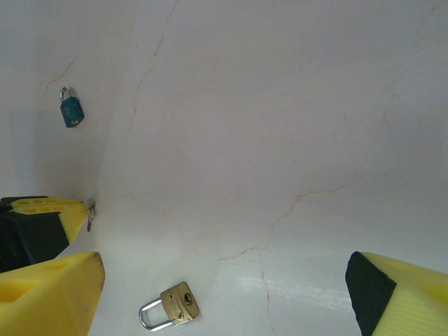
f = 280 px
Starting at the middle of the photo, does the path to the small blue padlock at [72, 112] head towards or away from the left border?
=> towards
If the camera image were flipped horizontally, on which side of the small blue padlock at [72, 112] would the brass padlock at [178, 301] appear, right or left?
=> left
